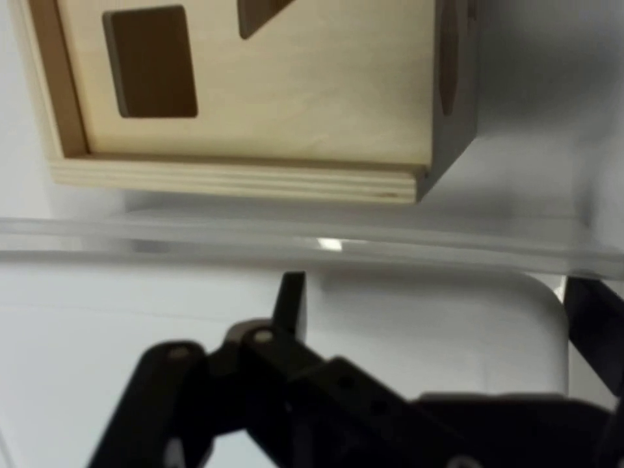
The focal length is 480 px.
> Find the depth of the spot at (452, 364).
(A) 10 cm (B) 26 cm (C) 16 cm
C
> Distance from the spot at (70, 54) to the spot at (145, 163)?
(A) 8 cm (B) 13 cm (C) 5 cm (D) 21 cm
C
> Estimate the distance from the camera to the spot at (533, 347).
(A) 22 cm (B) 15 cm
B
